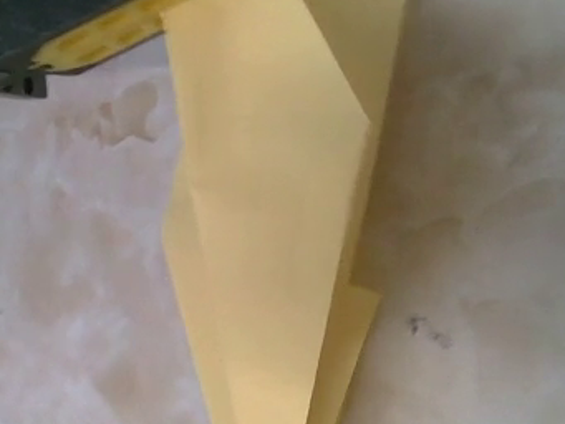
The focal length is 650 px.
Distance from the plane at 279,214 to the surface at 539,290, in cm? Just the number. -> 6.6
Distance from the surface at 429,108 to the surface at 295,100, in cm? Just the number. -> 5.1
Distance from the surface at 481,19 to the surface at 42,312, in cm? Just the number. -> 22.2
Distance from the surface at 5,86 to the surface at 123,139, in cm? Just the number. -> 10.6
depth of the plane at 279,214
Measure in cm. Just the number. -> 16.0
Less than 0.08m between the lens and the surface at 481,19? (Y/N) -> N.
